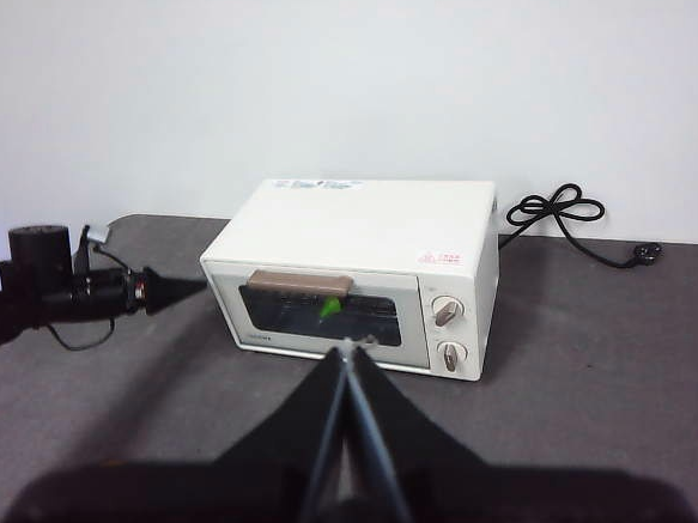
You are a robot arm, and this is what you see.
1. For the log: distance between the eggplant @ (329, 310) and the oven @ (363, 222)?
12.4 centimeters.
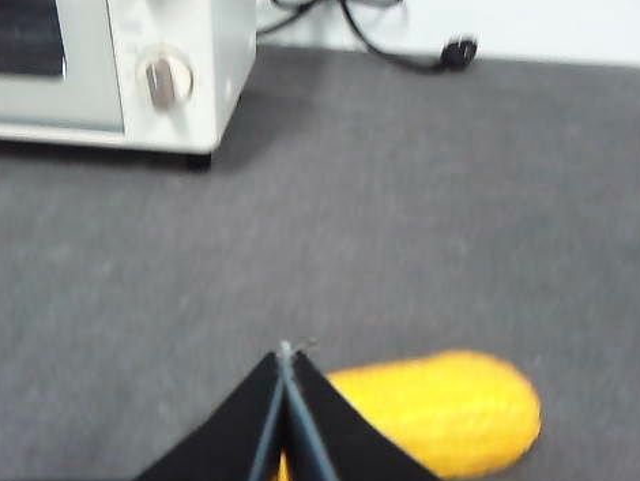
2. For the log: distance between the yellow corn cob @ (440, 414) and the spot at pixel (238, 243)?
18.5 centimeters.
